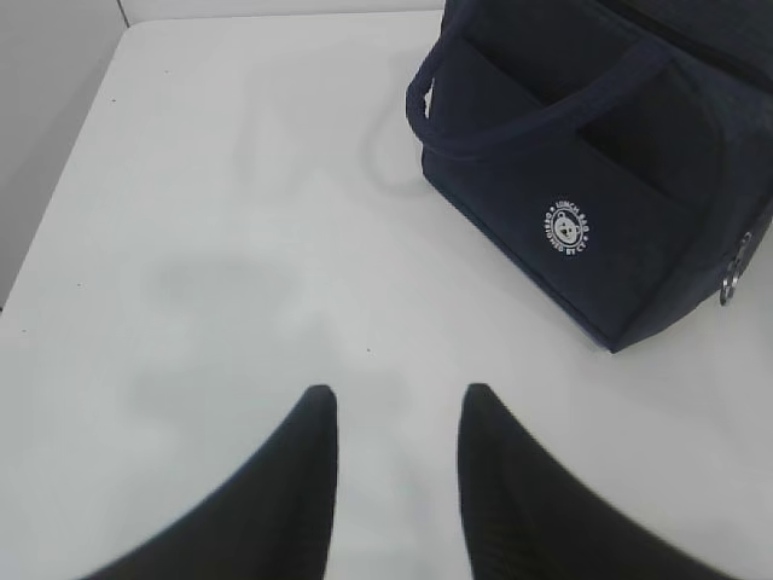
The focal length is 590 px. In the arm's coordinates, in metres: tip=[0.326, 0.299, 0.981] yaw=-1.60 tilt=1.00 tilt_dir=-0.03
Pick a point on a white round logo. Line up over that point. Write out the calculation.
White round logo: at (568, 228)
Going straight down, the gripper lands: below the image
Error right in the image: about 0.109 m
Error up in the image: about 0.198 m
Image right, in the arm's axes = (cos(yaw), sin(yaw)) = (cos(-1.60), sin(-1.60)) = (-0.029, -1.000)
Image up, in the arm's axes = (-sin(yaw), cos(yaw)) = (1.000, -0.029)
Move = error right * image right + error up * image up = 0.109 * (-0.029, -1.000) + 0.198 * (1.000, -0.029) = (0.195, -0.115) m
Target = tip + move = (0.326, 0.299) + (0.195, -0.115) = (0.521, 0.184) m
Distance to move = sqrt(0.195^2 + (-0.115)^2) = 0.226 m
Lined up before the move (within 0.02 m)? 0.226 >= 0.02, so no
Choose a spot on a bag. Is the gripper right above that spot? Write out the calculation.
Bag: at (597, 132)
Going straight down, the gripper lands: below the image
Error right in the image: about 0.108 m
Error up in the image: about 0.206 m
Image right, in the arm's axes = (cos(yaw), sin(yaw)) = (cos(-1.60), sin(-1.60)) = (-0.029, -1.000)
Image up, in the arm's axes = (-sin(yaw), cos(yaw)) = (1.000, -0.029)
Move = error right * image right + error up * image up = 0.108 * (-0.029, -1.000) + 0.206 * (1.000, -0.029) = (0.203, -0.114) m
Target = tip + move = (0.326, 0.299) + (0.203, -0.114) = (0.529, 0.185) m
Distance to move = sqrt(0.203^2 + (-0.114)^2) = 0.233 m
Lined up (within 0.02 m)? 0.233 >= 0.02, so no
